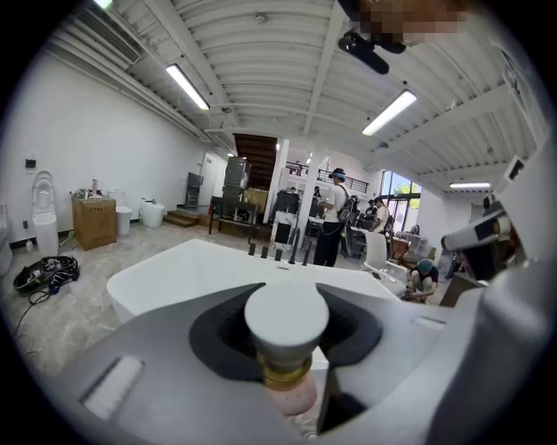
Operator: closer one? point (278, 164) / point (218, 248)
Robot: point (218, 248)
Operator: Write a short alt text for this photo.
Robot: Fisheye view of a bright, white-walled workshop with people working beyond a white table.
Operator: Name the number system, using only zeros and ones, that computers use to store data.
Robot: binary
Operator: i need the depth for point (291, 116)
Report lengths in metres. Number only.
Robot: 2.29
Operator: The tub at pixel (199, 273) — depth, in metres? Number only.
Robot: 0.84
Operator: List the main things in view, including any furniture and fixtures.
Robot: cardboard box, toilet, black cables, white table, people, ceiling lights, stairs
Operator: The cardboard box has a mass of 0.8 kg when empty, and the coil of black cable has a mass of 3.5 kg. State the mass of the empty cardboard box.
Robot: 0.8 kg
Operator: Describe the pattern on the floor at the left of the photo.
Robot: mottled grey, like marble or concrete
